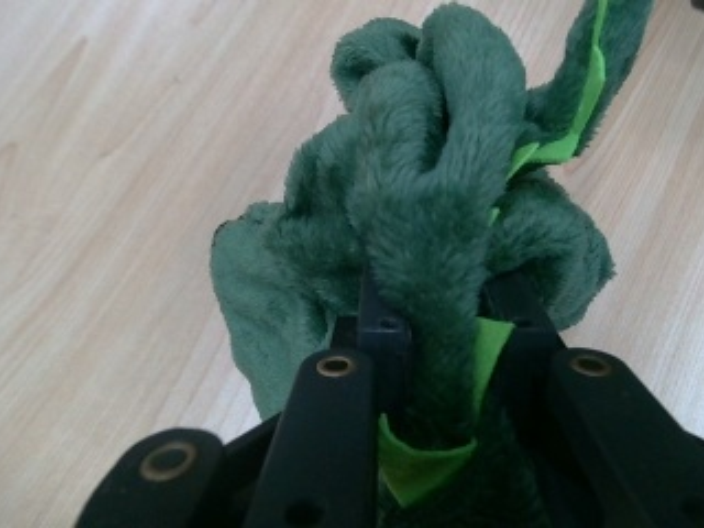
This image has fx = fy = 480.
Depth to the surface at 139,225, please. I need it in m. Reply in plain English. Measured from the camera, the surface at 139,225 is 0.256 m away.
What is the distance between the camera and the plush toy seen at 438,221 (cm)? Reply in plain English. The estimated depth of the plush toy seen at 438,221 from the camera is 7.8 cm.
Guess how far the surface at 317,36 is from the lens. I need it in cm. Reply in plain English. The surface at 317,36 appears at a camera distance of 26.4 cm.
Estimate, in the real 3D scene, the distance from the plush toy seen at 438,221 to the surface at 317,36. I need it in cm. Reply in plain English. The estimated distance from the surface at 317,36 to the plush toy seen at 438,221 is 22.3 cm.
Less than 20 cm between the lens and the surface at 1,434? no
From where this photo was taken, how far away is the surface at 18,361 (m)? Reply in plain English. The camera is separated from the surface at 18,361 by 0.251 m.
